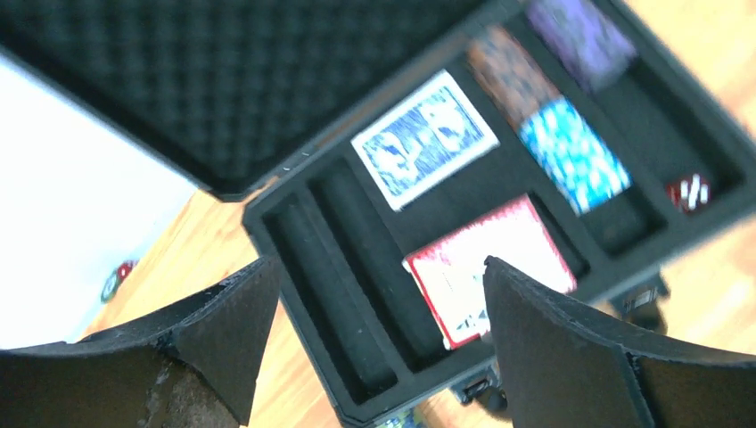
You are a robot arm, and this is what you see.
Say whether the red die at x=688, y=192 is left of the gripper. Yes or no?
Answer:
No
Tool tip moves 15 cm along its heading. Still short of the red die at x=688, y=192 afterwards? Yes or no?
Answer:
No
Could you work out how far sideways the hand must move to line up with the red card deck at x=507, y=235? (in cm)
Answer:
Right 8.2 cm
